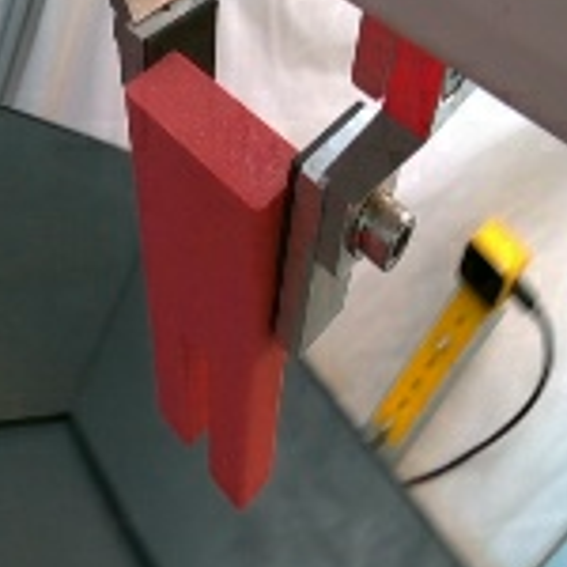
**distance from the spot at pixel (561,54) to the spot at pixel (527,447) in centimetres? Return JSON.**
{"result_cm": 54.7}

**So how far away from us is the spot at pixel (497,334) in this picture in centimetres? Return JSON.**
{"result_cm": 59.1}

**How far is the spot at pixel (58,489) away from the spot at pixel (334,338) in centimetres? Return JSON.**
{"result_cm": 31.2}

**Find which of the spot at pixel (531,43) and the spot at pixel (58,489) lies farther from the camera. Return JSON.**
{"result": "spot at pixel (58,489)"}

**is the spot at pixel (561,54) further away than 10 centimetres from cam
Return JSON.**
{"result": false}

